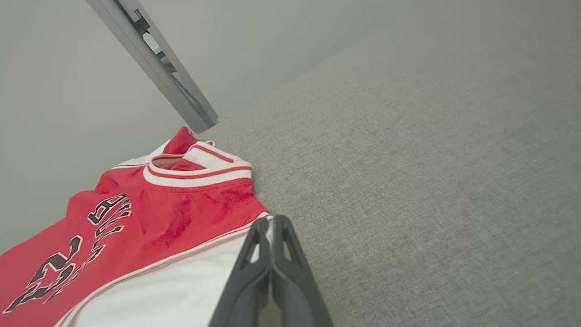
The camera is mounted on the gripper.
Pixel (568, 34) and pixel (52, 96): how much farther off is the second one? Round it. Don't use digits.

thirty-one centimetres

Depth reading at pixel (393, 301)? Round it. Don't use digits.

fifteen centimetres

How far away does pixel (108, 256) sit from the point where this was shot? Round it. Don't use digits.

twenty-two centimetres

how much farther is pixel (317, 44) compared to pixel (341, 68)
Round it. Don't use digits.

twenty-nine centimetres

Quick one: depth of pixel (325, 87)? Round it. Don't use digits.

thirty-three centimetres

